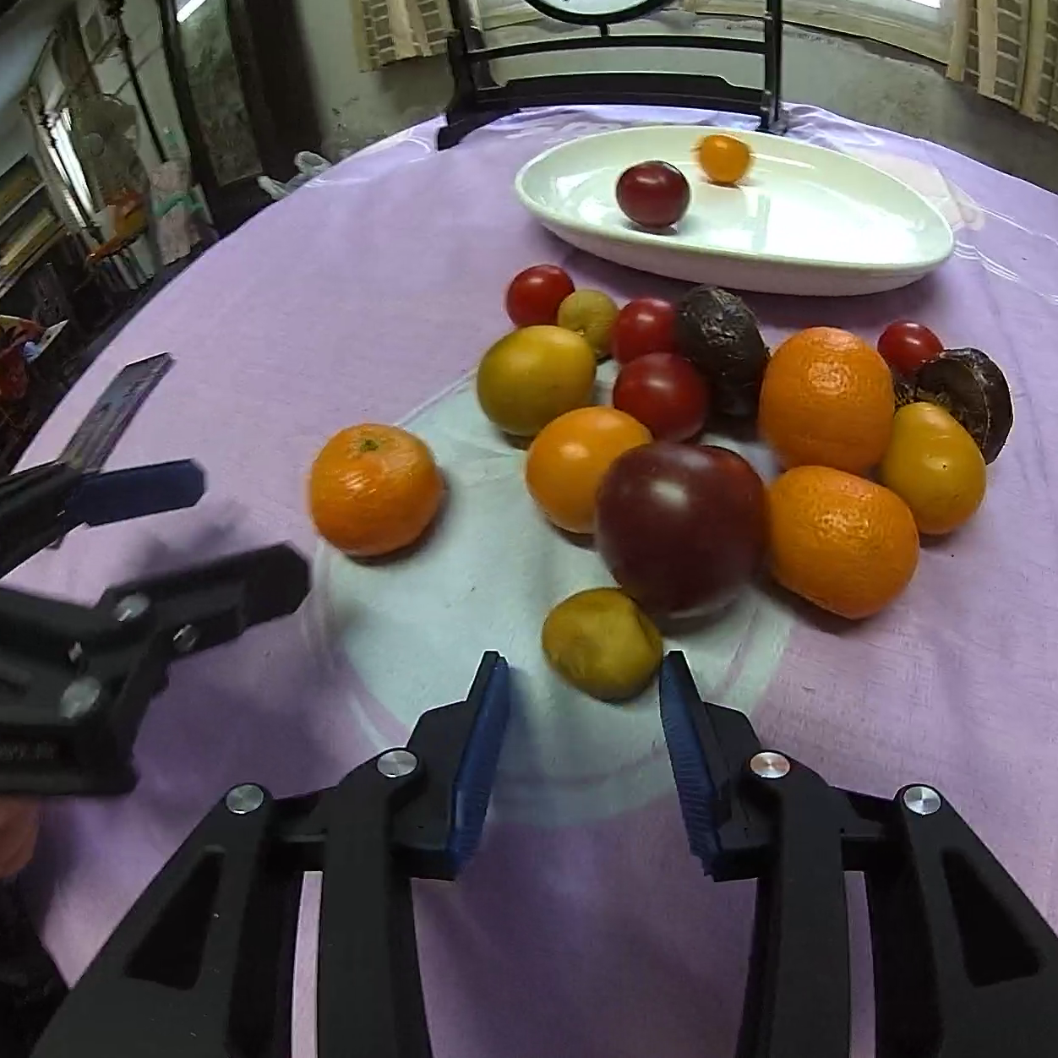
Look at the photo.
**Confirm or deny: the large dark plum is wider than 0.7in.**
Yes

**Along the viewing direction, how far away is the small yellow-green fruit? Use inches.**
4.5in

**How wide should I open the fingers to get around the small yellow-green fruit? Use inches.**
1.1in

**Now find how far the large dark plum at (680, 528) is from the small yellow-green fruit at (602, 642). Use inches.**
1.2in

